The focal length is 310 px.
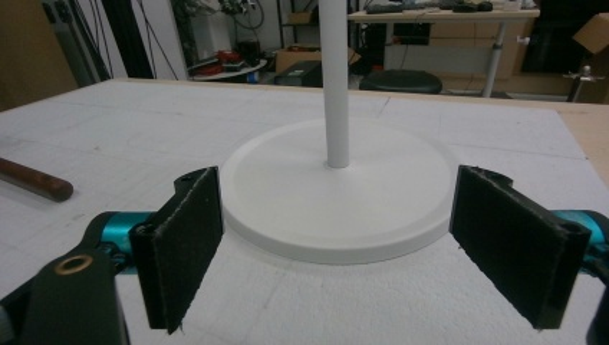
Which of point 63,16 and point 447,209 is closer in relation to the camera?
point 447,209

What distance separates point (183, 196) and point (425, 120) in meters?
0.344

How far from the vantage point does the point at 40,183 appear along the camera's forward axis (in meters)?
0.269

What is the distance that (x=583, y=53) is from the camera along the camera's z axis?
195.1 centimetres

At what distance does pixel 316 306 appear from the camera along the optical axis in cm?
16.7

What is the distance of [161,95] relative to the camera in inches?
21.28

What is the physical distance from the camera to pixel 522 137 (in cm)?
31.4

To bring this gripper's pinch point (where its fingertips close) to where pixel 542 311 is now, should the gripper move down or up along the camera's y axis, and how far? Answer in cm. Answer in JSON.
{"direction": "down", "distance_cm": 2.4}

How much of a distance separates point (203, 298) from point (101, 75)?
1493 mm

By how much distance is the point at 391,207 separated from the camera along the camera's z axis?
21.6cm

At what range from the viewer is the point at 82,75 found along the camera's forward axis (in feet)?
6.168

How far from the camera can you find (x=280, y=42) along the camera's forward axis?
3.446 meters

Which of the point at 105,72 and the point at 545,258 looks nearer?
the point at 545,258

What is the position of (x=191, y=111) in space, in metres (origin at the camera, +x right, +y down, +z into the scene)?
(-0.164, -0.088, 0.455)

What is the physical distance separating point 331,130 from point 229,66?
3.049m

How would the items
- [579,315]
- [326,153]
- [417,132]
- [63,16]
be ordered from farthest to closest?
[63,16], [417,132], [326,153], [579,315]

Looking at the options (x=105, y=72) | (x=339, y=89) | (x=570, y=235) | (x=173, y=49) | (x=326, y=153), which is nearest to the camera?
(x=570, y=235)

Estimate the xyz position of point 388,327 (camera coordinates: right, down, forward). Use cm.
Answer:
(4.2, 7.7, 15.4)

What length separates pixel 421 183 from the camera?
238 mm

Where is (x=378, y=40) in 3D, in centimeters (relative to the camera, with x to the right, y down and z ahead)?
(67.8, -120.0, 285.3)

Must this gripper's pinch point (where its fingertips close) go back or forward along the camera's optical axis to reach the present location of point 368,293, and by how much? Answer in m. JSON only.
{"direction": "forward", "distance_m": 0.059}

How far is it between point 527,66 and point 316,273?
2.640 m

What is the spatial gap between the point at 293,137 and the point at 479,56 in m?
1.815

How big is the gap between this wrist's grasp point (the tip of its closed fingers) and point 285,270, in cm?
9.6

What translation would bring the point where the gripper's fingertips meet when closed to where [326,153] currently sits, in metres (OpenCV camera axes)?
(0.012, -0.024, 0.180)

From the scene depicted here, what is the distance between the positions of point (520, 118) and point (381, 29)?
2.757 meters

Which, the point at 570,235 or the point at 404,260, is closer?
the point at 570,235
